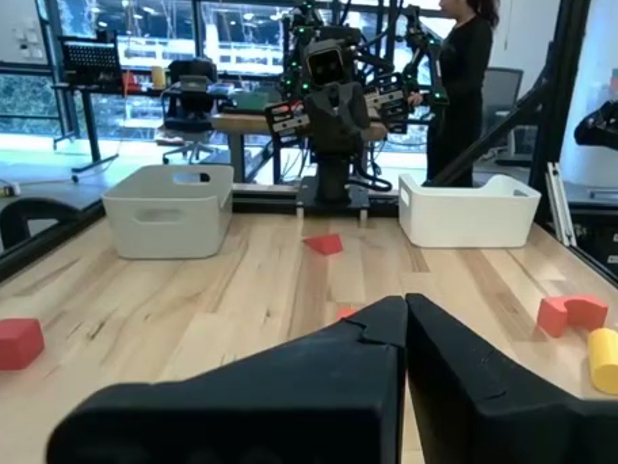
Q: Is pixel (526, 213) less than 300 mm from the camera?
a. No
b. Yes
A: a.
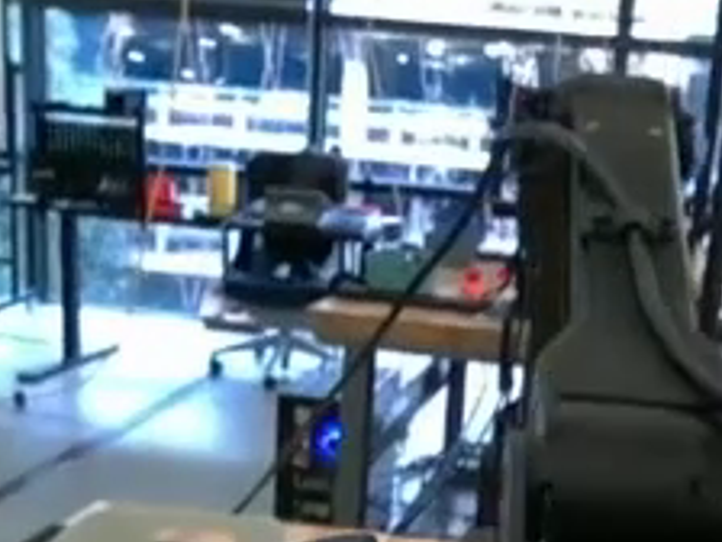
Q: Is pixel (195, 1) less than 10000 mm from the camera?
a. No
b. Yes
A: b.
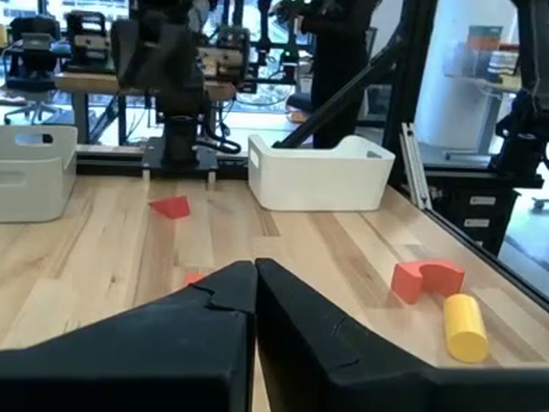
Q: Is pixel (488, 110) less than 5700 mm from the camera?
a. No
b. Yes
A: b.
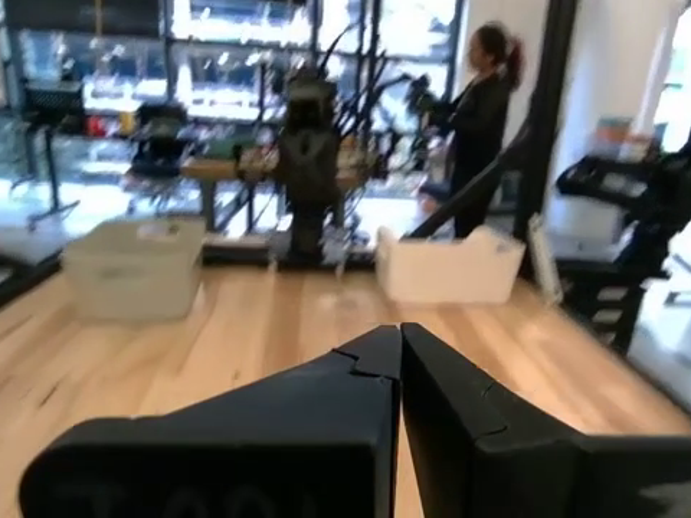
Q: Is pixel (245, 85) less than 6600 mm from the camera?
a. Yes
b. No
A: a.
